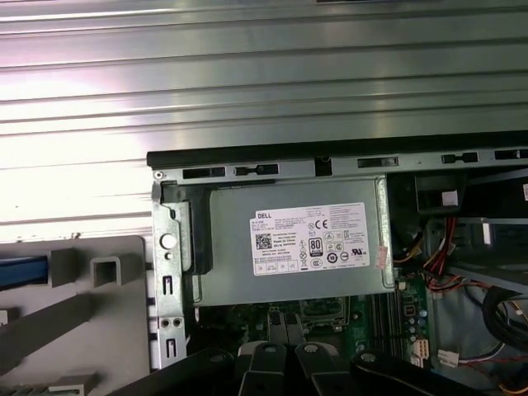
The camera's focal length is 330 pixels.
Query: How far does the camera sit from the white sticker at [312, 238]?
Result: 21.6 cm.
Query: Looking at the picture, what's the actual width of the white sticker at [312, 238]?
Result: 4.2 cm.
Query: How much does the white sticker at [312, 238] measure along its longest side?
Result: 7.6 cm.
